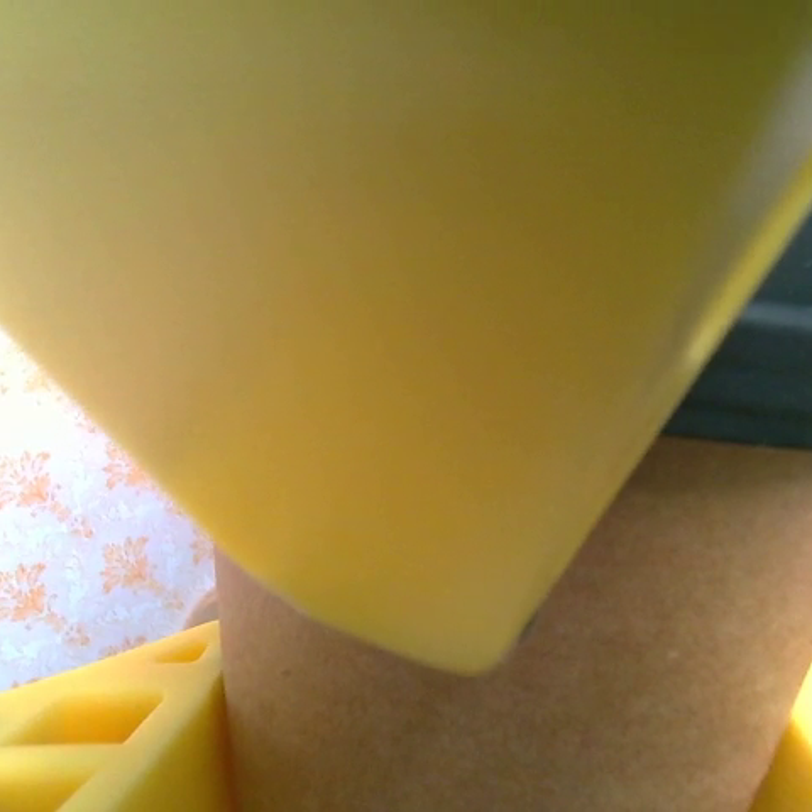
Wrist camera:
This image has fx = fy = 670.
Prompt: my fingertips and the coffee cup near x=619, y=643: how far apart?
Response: 5.0 centimetres

